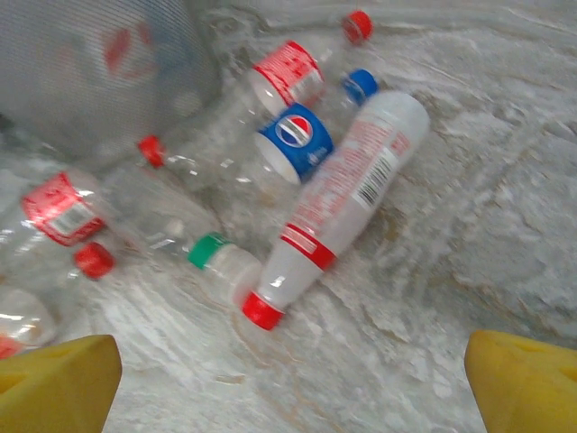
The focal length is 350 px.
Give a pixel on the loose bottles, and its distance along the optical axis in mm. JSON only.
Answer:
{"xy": [334, 198], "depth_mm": 251}

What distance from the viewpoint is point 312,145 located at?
0.931ft

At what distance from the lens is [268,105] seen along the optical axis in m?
0.325

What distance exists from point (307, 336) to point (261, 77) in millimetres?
225

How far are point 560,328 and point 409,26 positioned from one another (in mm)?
326

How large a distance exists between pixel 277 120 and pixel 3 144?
0.407m

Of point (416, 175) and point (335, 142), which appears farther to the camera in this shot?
point (335, 142)

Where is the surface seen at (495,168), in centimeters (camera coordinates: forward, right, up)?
(28.8, 17.0, 4.0)

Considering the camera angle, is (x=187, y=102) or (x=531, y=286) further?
(x=187, y=102)

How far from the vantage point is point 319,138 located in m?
0.285

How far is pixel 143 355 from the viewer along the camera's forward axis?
0.943 feet

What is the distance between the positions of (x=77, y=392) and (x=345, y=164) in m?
0.214

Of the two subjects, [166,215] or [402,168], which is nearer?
[166,215]

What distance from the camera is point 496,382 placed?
0.082 meters

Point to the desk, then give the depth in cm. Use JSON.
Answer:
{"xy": [487, 225], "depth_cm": 27.0}

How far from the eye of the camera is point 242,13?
466 mm

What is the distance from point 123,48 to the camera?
0.282m

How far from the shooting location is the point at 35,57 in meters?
0.257

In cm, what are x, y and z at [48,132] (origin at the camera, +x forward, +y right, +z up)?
(32.1, -22.2, 7.8)
